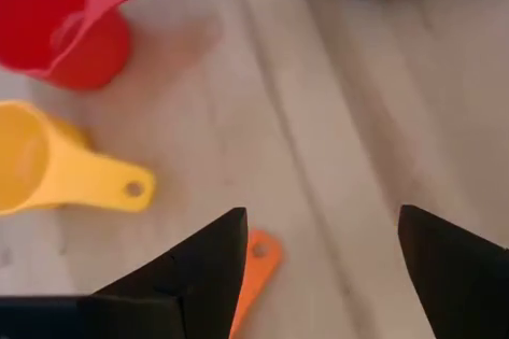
How far apart sideways are the gripper tips and the yellow cup, and in what direction? I need it in centimetres. Leave out the unit. Positive means left.
20.8

Ignoring left-right and up-down, how far ahead of the fingers along the tool axis is the yellow cup? I need it in centimetres. Leave out the unit.
14.2

